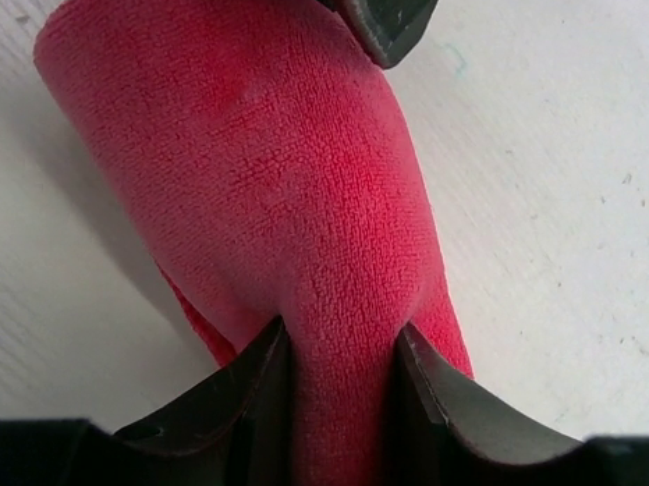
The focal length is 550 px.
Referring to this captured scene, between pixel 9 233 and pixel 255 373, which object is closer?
pixel 255 373

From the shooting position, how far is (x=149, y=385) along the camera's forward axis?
0.172m

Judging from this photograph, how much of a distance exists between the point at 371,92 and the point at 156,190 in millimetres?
58

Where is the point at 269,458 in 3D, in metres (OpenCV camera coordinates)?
(-0.009, 0.034, 0.085)

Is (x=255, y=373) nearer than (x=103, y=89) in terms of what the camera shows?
Yes

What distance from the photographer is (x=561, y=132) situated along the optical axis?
24.4cm

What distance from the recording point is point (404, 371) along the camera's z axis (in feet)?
0.349

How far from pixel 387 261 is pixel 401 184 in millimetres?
21

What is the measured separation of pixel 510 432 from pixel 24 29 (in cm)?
17.4

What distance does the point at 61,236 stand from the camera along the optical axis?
0.167 meters

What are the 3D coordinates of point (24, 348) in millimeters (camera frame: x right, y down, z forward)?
(-87, 31, 160)

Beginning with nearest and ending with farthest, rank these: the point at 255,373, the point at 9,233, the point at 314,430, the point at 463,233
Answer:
the point at 255,373
the point at 314,430
the point at 9,233
the point at 463,233

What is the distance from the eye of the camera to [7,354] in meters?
0.159

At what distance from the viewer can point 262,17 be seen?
5.08 inches

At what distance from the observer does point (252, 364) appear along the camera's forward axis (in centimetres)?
10.7

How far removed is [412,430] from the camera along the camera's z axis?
0.271 feet

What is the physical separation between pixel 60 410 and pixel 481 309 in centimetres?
15.4

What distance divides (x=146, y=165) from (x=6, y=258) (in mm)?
60

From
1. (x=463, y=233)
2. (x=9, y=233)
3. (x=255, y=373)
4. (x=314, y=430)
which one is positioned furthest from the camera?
(x=463, y=233)

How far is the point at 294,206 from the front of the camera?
12.6cm

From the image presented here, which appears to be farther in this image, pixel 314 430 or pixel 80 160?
pixel 80 160

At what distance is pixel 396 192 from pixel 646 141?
7.78 inches

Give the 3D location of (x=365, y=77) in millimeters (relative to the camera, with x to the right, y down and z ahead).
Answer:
(10, -41, 136)
